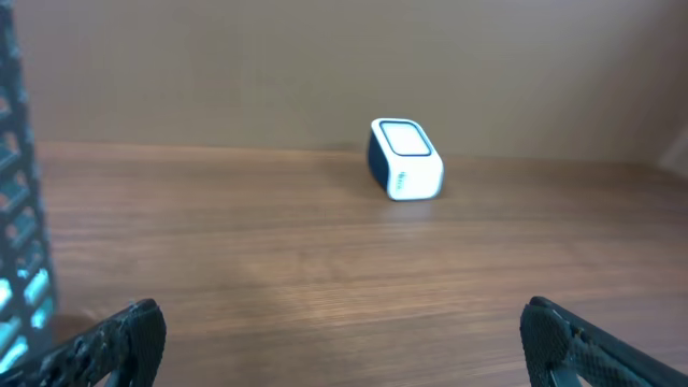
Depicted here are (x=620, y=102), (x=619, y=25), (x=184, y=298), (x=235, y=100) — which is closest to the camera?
(x=184, y=298)

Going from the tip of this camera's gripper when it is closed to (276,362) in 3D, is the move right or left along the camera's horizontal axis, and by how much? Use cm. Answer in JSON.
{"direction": "left", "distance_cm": 5.3}

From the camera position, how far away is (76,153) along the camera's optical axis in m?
0.512

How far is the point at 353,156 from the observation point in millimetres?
644

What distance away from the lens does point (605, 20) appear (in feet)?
2.123

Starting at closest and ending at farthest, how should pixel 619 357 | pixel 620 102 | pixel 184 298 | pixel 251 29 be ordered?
pixel 619 357 → pixel 184 298 → pixel 251 29 → pixel 620 102

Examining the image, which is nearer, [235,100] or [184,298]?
[184,298]

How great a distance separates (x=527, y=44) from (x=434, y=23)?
0.638ft

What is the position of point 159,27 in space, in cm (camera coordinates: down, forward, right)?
(-23.6, 48.7, -26.1)

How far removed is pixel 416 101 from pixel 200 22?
37.7 centimetres

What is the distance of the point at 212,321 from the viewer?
0.975 ft

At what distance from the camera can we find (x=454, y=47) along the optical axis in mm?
605

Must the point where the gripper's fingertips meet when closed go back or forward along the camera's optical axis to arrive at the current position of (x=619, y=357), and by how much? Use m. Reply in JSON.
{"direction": "back", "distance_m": 0.030}

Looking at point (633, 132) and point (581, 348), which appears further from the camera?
point (633, 132)

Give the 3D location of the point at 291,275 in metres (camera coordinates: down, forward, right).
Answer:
(0.083, 0.359, -0.055)

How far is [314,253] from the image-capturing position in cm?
39.4

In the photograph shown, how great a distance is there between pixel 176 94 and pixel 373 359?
479 millimetres

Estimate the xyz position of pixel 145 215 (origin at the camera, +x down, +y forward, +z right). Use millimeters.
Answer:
(25, 409, -235)

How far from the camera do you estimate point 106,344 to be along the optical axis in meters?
0.072

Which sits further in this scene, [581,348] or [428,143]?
[428,143]

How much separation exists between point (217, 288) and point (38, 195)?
16.5 centimetres

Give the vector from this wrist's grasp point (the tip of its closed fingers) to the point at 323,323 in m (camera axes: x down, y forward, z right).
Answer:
(0.082, 0.217, -0.019)

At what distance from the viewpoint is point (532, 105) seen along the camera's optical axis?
70.9 centimetres

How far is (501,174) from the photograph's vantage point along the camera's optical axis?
67.2 centimetres

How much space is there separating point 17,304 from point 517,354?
0.368 meters

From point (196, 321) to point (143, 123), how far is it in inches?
15.32

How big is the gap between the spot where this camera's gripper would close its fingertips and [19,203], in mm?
205
